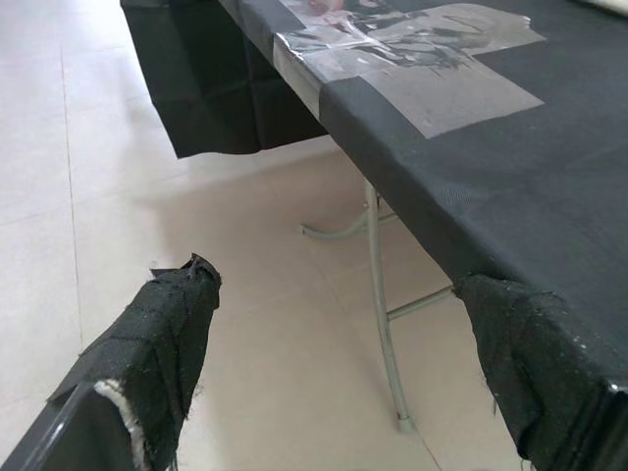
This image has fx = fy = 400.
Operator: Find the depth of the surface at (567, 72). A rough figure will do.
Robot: 23 cm.
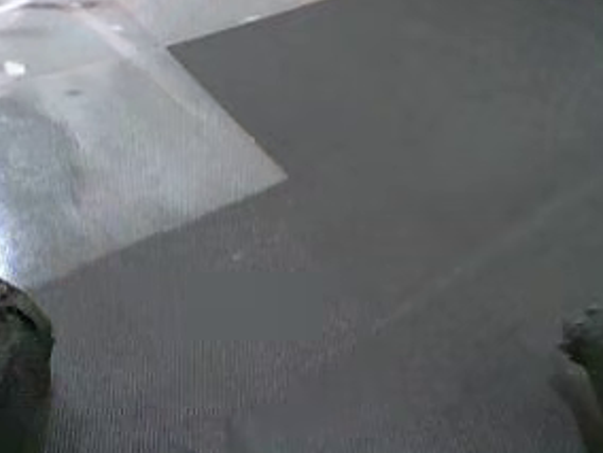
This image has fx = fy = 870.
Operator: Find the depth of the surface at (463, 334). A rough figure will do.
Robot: 13 cm.
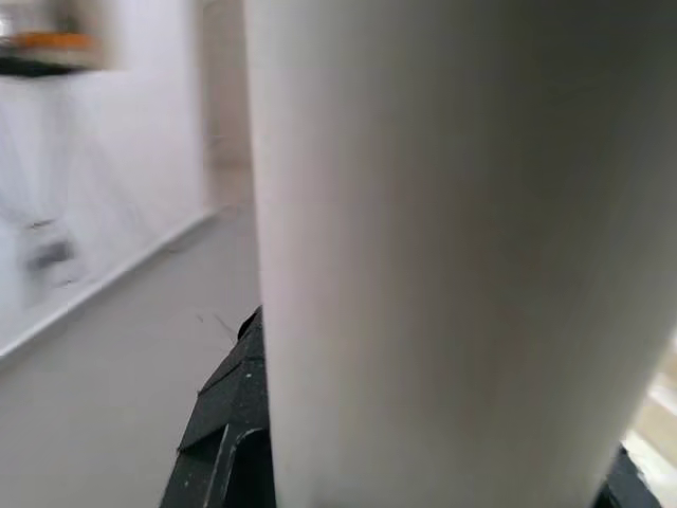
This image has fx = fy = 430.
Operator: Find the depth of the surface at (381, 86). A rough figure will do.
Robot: 4 cm.
